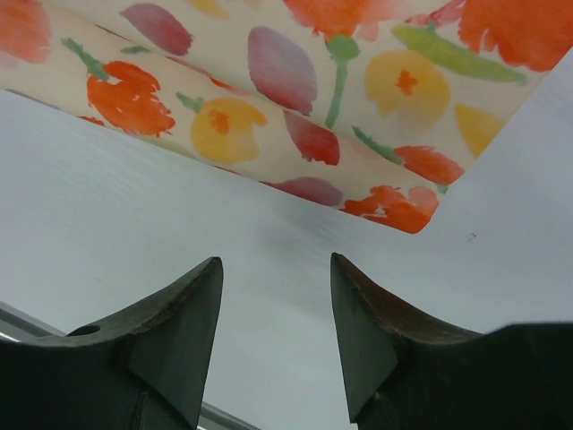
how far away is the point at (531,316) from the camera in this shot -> 18.6 centimetres
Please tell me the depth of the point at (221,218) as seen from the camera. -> 18.5 centimetres
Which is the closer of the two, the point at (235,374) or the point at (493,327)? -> the point at (493,327)
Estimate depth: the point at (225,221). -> 18.6 centimetres
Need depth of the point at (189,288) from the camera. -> 10.5 centimetres
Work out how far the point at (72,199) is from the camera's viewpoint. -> 19.5 centimetres
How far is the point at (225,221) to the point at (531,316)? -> 17.0 centimetres
